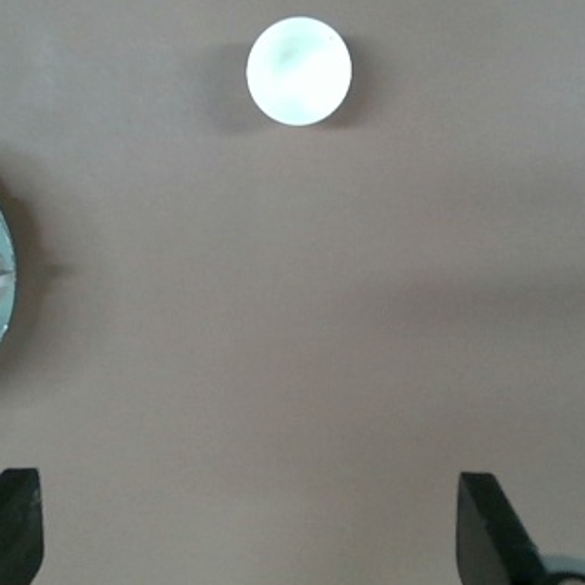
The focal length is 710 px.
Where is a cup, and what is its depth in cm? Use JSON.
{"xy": [299, 71], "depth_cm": 55.6}
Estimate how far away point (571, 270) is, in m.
0.620
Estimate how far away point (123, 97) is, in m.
0.607
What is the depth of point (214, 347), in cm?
63.7
